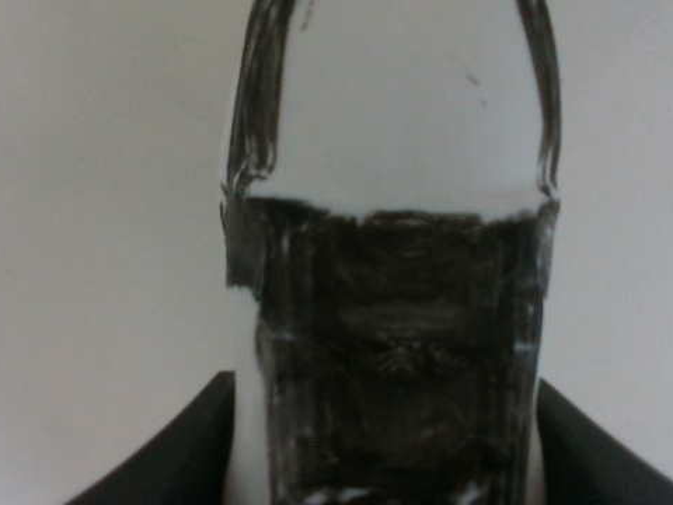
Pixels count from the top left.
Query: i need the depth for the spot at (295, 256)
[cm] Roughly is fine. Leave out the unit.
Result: 8
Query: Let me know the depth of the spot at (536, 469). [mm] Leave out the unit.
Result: 98
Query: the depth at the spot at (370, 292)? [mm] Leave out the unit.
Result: 76
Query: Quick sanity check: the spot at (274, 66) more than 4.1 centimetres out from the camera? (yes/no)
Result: yes
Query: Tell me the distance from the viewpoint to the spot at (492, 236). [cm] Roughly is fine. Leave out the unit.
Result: 8
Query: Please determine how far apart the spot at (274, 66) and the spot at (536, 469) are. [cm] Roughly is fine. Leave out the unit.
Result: 7
